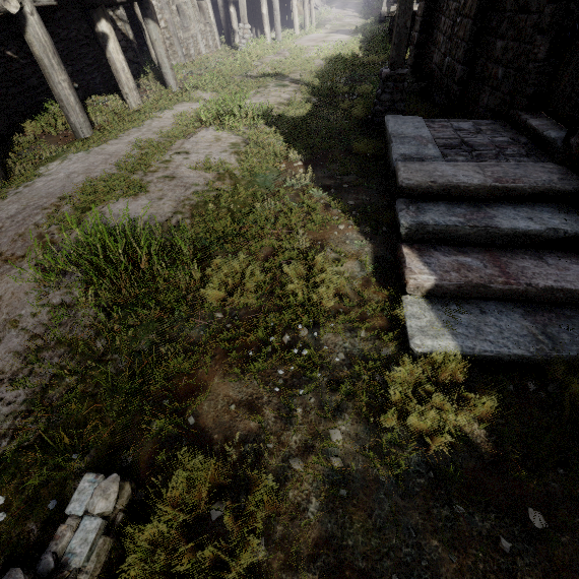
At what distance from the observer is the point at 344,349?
3.37 meters

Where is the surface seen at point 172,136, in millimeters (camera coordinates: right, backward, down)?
(-2609, -7269, -3426)

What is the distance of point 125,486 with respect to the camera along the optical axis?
2436 millimetres

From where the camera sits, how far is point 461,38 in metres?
7.75

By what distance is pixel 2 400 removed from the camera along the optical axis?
2952 millimetres

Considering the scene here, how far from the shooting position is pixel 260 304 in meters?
3.83

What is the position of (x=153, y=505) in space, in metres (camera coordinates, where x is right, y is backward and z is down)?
(-0.99, -2.46, 1.58)

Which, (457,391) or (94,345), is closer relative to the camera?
(457,391)

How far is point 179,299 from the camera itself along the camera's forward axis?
151 inches

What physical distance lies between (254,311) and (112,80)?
1197 centimetres

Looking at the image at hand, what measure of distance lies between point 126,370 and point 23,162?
6171mm

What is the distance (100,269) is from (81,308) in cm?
63

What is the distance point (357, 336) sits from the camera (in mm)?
3472

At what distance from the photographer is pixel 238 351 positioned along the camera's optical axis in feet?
11.2

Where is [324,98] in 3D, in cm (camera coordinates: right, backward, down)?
(108, -967, -582)

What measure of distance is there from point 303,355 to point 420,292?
1490 mm

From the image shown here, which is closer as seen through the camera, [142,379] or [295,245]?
[142,379]

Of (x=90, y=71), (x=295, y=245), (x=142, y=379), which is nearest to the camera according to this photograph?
(x=142, y=379)

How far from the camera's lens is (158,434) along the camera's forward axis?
288cm

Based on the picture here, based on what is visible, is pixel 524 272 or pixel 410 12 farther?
pixel 410 12

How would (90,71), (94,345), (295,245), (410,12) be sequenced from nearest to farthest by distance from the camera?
(94,345) → (295,245) → (410,12) → (90,71)

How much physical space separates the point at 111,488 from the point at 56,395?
119 cm

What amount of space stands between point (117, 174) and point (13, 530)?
17.6 feet
